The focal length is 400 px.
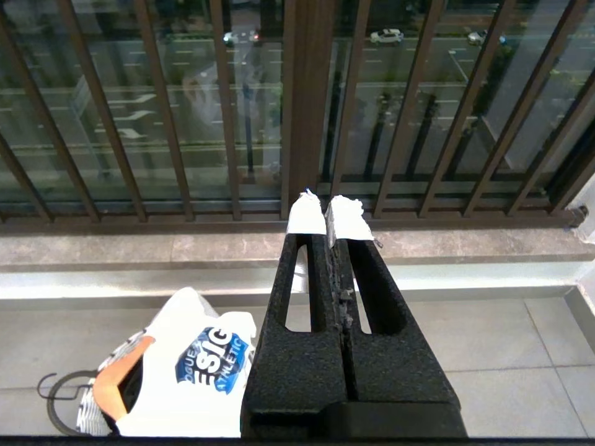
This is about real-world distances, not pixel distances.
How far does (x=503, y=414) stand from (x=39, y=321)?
4.468ft

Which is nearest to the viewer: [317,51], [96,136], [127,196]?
[317,51]

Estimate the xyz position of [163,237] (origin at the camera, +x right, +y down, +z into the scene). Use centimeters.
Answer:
(-36.4, 3.8, 109.6)

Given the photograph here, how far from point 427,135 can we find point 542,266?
1.934 feet

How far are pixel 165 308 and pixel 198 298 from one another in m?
0.08

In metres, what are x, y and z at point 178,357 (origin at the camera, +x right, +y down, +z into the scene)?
(-0.231, 0.261, 0.780)

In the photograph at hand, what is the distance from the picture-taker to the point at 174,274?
1152mm

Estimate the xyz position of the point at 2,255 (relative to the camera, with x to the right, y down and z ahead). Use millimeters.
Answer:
(-779, 86, 1049)

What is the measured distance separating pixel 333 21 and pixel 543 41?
0.40 meters

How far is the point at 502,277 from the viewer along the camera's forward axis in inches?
48.04

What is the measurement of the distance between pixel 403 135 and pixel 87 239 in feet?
2.81

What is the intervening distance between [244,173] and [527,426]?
3.269 ft

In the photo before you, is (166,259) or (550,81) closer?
(550,81)

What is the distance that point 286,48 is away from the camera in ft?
2.39

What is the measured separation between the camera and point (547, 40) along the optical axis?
75.2 cm

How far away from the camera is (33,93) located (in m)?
0.79

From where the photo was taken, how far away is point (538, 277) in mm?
1227

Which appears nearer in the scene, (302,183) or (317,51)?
(317,51)

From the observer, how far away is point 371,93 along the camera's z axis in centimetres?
82.7

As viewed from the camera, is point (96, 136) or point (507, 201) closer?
point (96, 136)

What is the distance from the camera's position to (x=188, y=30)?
72.6 centimetres

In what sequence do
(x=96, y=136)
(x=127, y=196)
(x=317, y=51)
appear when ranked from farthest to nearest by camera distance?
(x=127, y=196)
(x=96, y=136)
(x=317, y=51)

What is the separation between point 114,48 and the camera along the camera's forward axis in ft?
2.43
